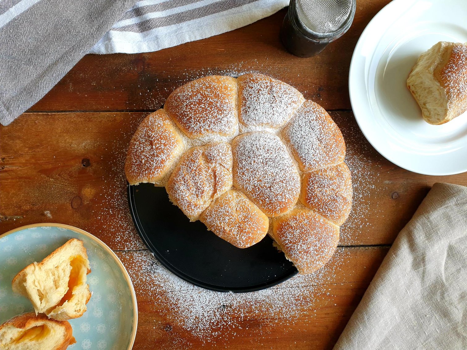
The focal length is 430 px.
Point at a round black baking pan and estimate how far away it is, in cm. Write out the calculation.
Pixel: (202, 247)
Edges: (131, 210), (275, 284)
Size in the image = sqrt((275 - 131)**2 + (284 - 210)**2) = 162 px
Real size ~ 19.0 cm
Depth = focal length * real size / size in the image = 430 * 19.0 / 162 = 50.4 cm
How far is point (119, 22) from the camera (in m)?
0.505
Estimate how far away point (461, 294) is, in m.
0.521
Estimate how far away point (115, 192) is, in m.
0.508
